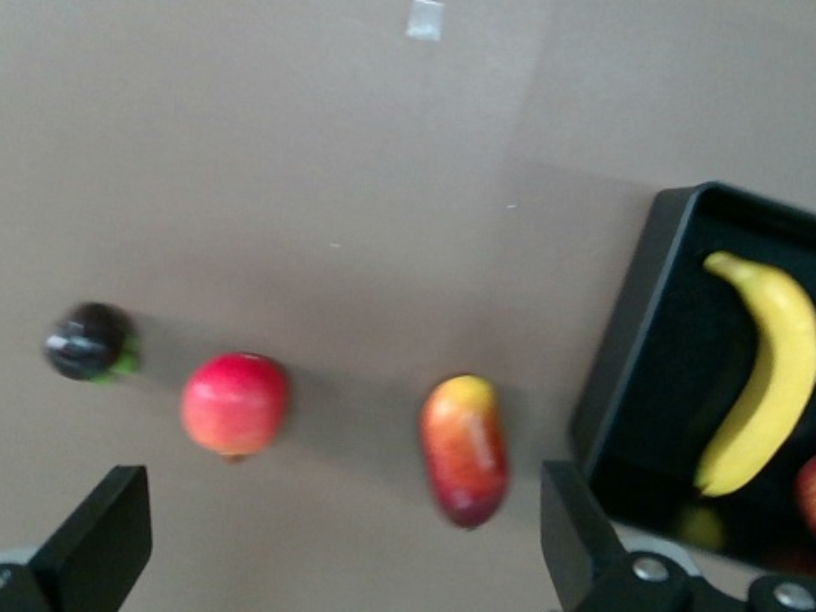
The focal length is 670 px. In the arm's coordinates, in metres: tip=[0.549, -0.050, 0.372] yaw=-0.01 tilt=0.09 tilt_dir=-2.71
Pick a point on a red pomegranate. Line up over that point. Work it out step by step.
Red pomegranate: pixel (235, 403)
Where the gripper would land: (417, 244)
Gap right in the image: about -0.135 m
Gap up in the image: about -0.109 m
Image right, in the arm's axes = (cos(yaw), sin(yaw)) = (cos(-0.01), sin(-0.01)) = (1.000, -0.010)
Image up, in the arm's axes = (-sin(yaw), cos(yaw)) = (0.010, 1.000)
Move = gap right * image right + gap up * image up = -0.135 * (1.000, -0.010) + (-0.109) * (0.010, 1.000) = (-0.136, -0.108) m
New position = tip + move = (0.549, -0.050) + (-0.136, -0.108) = (0.413, -0.158) m
Length of the move = sqrt((-0.136)^2 + (-0.108)^2) = 0.174 m
Lined up to begin with (within 0.02 m)? 0.174 >= 0.02, so no
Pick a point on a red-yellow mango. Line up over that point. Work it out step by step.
Red-yellow mango: pixel (463, 446)
Where the gripper would land: (417, 244)
Gap right in the image: about 0.034 m
Gap up in the image: about -0.149 m
Image right, in the arm's axes = (cos(yaw), sin(yaw)) = (cos(-0.01), sin(-0.01)) = (1.000, -0.010)
Image up, in the arm's axes = (-sin(yaw), cos(yaw)) = (0.010, 1.000)
Move = gap right * image right + gap up * image up = 0.034 * (1.000, -0.010) + (-0.149) * (0.010, 1.000) = (0.033, -0.149) m
New position = tip + move = (0.549, -0.050) + (0.033, -0.149) = (0.582, -0.199) m
Length of the move = sqrt(0.033^2 + (-0.149)^2) = 0.153 m
Lined up to begin with (within 0.02 m)? 0.153 >= 0.02, so no
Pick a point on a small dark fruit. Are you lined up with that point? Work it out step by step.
Small dark fruit: pixel (88, 338)
Where the gripper would land: (417, 244)
Gap right in the image: about -0.254 m
Gap up in the image: about -0.064 m
Image right, in the arm's axes = (cos(yaw), sin(yaw)) = (cos(-0.01), sin(-0.01)) = (1.000, -0.010)
Image up, in the arm's axes = (-sin(yaw), cos(yaw)) = (0.010, 1.000)
Move = gap right * image right + gap up * image up = -0.254 * (1.000, -0.010) + (-0.064) * (0.010, 1.000) = (-0.255, -0.061) m
New position = tip + move = (0.549, -0.050) + (-0.255, -0.061) = (0.294, -0.111) m
Length of the move = sqrt((-0.255)^2 + (-0.061)^2) = 0.262 m
Lined up (within 0.02 m)? 0.262 >= 0.02, so no
